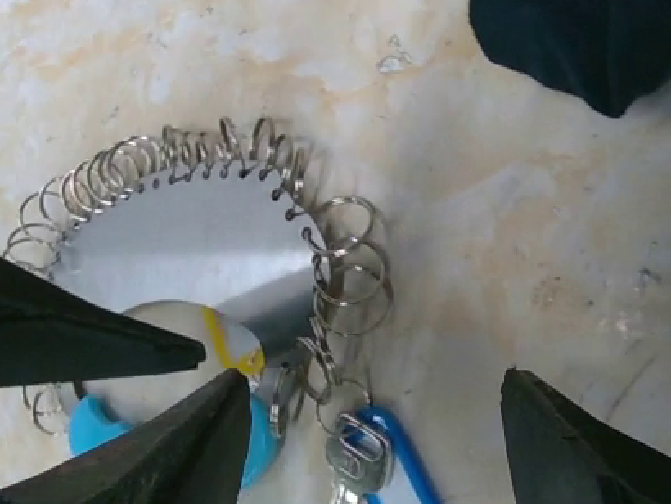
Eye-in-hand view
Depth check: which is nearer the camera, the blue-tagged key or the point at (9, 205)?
The blue-tagged key
